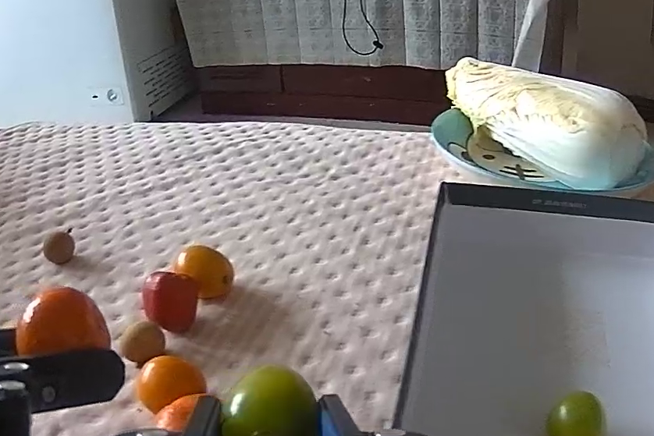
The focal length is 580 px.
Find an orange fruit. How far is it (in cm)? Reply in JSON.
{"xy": [205, 270], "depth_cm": 34.3}
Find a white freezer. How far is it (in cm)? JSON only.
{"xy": [57, 10], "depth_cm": 174.9}
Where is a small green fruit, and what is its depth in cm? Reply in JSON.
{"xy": [577, 424], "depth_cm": 21.3}
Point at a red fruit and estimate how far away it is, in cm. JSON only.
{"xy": [169, 299], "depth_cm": 31.9}
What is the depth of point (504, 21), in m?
1.481
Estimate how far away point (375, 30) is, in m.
1.651
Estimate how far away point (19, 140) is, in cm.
66.3
